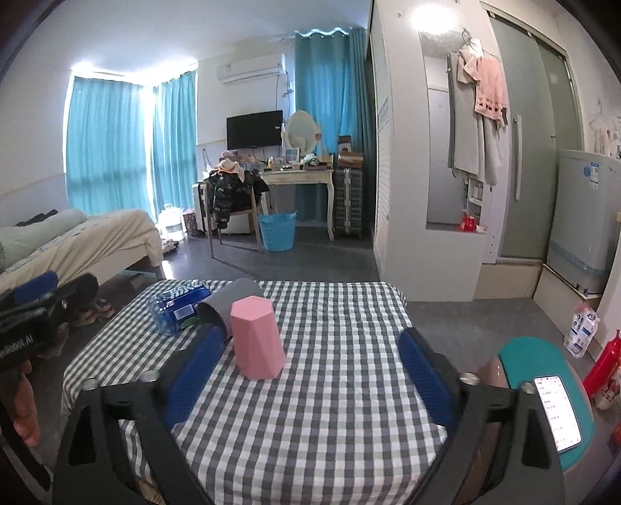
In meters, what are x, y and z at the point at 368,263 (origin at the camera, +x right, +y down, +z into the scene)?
(0.468, 0.021, 1.893)

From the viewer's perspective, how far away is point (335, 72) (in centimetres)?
211.5

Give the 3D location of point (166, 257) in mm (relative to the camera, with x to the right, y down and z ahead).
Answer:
(-1487, -41, 2163)

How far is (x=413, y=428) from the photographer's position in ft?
0.643

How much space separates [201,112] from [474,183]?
3.267 m

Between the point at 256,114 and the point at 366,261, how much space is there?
210.8 centimetres

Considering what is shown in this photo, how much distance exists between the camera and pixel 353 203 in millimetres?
2271

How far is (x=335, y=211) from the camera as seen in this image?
2360mm

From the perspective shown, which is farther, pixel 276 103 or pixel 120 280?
pixel 276 103

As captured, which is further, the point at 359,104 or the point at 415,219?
the point at 359,104

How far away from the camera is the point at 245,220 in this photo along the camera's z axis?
2600 mm

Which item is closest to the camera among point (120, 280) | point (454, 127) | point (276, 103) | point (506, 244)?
point (454, 127)

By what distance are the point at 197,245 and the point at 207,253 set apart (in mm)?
392

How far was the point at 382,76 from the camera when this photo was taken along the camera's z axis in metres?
1.155

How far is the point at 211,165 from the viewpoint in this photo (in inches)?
111.54

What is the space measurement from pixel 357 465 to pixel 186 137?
3.793 m

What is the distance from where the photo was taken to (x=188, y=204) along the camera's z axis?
318.2 centimetres

